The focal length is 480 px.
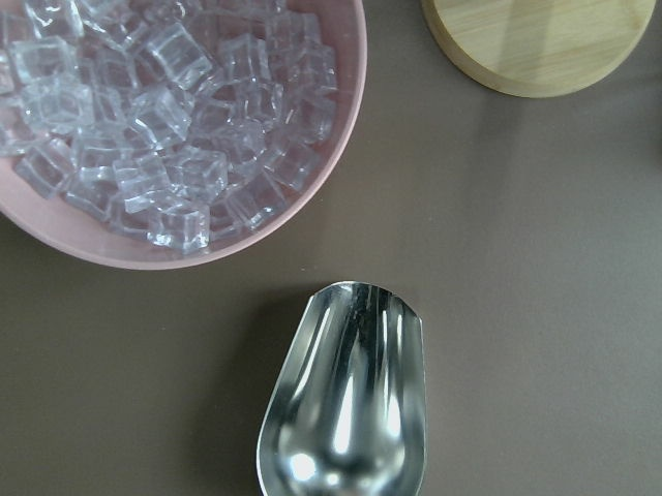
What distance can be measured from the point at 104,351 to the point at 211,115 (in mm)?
173

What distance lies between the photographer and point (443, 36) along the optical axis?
0.302m

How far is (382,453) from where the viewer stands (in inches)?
11.41

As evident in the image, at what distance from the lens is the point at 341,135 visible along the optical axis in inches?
8.86

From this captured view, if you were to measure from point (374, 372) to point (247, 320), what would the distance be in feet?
0.294

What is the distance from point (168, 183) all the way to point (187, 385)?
139mm

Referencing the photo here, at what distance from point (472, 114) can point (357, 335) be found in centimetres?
16.1

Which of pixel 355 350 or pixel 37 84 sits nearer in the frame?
pixel 37 84

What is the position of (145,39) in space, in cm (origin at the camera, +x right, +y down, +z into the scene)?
(-10.3, -11.5, 26.4)

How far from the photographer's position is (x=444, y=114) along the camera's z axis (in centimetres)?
31.2

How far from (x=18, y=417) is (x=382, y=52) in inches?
13.51

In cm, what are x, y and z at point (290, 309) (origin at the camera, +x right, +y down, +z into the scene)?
(-2.8, 4.2, 31.6)

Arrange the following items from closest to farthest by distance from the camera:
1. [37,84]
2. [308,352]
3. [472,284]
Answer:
[37,84] → [308,352] → [472,284]

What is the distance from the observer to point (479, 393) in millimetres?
317

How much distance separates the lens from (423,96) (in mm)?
311

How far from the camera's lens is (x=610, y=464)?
0.318 meters

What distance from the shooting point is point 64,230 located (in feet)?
0.781

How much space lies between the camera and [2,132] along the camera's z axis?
23.8cm

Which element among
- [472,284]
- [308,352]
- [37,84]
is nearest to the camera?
[37,84]

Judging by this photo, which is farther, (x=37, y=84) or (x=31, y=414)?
(x=31, y=414)

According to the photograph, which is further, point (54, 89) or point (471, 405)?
point (471, 405)

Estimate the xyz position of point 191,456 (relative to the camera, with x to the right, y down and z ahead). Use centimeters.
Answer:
(-9.4, 14.0, 31.9)

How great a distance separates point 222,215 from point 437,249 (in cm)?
14.1
